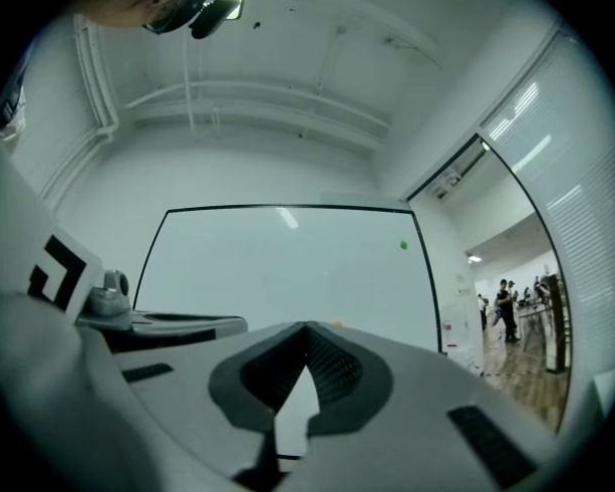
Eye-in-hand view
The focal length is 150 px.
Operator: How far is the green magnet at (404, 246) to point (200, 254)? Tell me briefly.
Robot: It comes to 0.76 m.
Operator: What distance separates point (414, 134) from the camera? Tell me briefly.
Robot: Looks like 1.18 m.
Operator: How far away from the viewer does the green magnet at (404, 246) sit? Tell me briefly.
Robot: The depth is 0.51 m.
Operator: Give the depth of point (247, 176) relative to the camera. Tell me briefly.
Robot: Approximately 1.36 m.
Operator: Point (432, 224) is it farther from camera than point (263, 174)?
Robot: Yes
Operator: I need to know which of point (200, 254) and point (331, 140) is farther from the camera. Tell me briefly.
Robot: Farther: point (331, 140)
